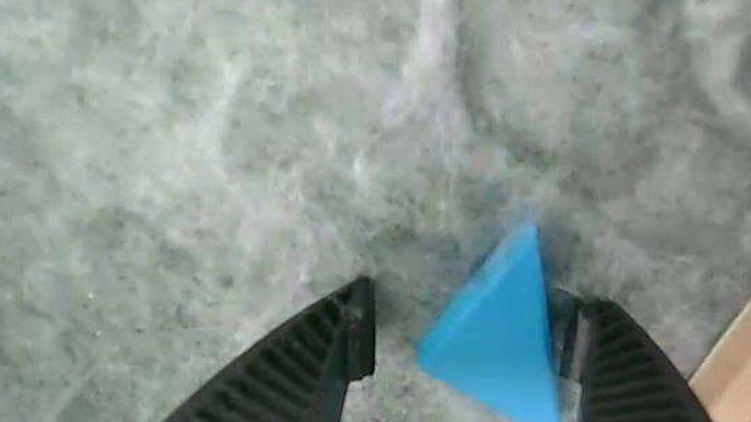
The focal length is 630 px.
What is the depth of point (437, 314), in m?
0.12
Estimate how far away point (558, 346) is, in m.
0.12
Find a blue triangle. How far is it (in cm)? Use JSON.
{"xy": [502, 317], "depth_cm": 11.5}
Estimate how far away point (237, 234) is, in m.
0.12
